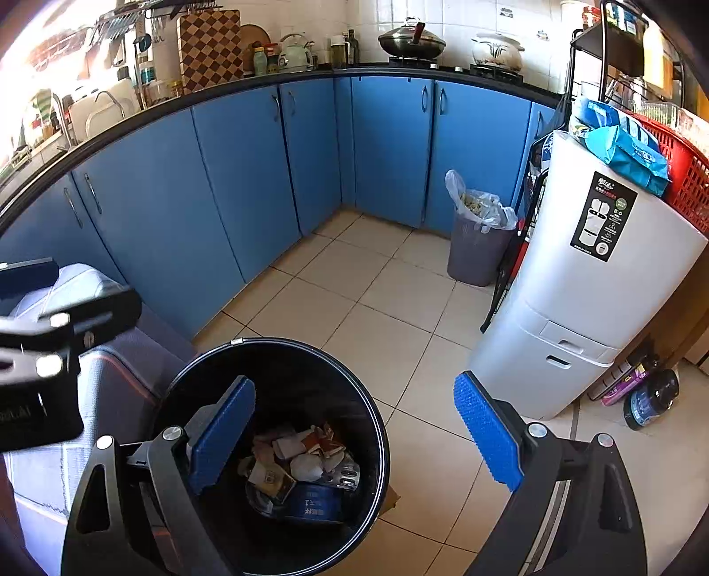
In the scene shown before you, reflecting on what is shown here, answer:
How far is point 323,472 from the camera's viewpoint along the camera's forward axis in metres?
0.310

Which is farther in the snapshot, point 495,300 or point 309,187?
point 309,187

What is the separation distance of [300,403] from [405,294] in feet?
2.454

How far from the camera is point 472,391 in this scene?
9.1cm

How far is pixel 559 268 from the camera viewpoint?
37.7 cm

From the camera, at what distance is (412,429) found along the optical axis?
681 millimetres

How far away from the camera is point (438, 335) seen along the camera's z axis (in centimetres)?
89.3

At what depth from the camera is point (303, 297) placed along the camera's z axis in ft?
3.372

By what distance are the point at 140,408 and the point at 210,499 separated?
16.4cm

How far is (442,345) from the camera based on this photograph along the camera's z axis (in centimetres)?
86.2

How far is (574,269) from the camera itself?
1.152ft

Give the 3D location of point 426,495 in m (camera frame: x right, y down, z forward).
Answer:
(0.183, 0.496, 0.549)

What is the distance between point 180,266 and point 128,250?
7.70 inches

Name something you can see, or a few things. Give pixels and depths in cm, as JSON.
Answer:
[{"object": "tiled floor", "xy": [354, 287], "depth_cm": 105.5}]

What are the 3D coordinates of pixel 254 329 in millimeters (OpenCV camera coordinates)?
(-357, 102, 928)

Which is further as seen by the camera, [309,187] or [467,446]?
[309,187]

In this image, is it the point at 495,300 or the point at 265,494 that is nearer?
the point at 265,494

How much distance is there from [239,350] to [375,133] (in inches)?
44.52
